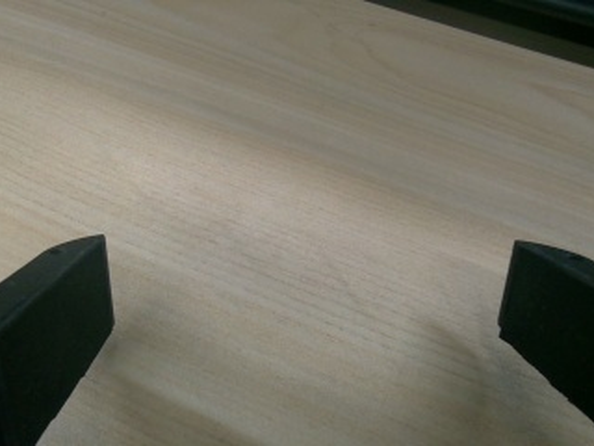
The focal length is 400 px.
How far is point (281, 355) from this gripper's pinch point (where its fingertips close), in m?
0.051

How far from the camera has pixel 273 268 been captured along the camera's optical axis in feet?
0.530

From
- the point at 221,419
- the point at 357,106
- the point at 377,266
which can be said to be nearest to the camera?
the point at 221,419

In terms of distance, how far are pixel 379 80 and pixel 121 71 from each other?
141 mm

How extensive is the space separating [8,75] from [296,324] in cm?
19.7

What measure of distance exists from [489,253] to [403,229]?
0.119ft

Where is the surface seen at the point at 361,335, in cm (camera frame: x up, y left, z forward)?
(-4.2, -2.3, 15.1)

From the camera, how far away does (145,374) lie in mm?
135

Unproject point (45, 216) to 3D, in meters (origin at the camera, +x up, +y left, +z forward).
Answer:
(0.003, 0.106, 0.162)

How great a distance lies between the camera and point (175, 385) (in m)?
0.134

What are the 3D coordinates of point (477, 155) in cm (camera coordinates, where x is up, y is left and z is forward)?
(3.3, -8.8, 20.5)

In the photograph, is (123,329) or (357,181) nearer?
(123,329)

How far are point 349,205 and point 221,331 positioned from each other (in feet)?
0.256

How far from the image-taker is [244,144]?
19.3 centimetres

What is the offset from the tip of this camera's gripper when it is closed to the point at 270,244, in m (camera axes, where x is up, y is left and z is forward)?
(-0.002, 0.012, 0.054)

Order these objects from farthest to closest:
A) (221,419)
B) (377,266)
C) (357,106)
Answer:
(357,106) > (377,266) > (221,419)

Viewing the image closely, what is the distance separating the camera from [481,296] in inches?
6.49

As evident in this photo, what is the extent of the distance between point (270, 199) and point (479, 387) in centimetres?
10.7

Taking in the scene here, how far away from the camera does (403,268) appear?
168mm

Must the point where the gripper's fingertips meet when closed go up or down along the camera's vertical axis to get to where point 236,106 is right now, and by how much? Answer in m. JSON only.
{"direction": "up", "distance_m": 0.066}

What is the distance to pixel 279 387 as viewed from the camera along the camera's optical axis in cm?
13.8

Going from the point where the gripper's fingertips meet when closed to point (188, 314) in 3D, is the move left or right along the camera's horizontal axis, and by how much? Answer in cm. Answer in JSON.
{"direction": "left", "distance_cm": 4.1}

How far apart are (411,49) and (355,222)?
0.427 ft

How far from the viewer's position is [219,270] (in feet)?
0.520

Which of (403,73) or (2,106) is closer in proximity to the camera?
(2,106)

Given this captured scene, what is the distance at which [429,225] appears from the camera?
0.591 feet

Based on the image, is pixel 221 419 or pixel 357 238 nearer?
pixel 221 419
